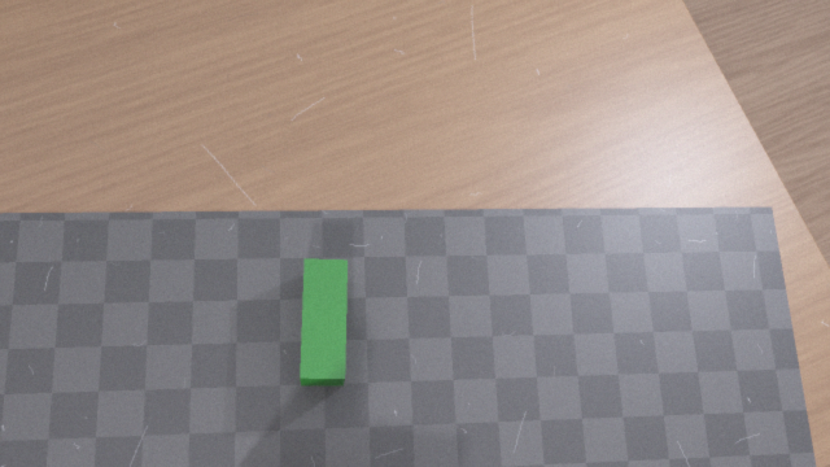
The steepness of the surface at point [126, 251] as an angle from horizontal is 0°.
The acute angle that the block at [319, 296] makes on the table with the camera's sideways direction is 90°.
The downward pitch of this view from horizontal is 72°.
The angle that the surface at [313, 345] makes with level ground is 0°.
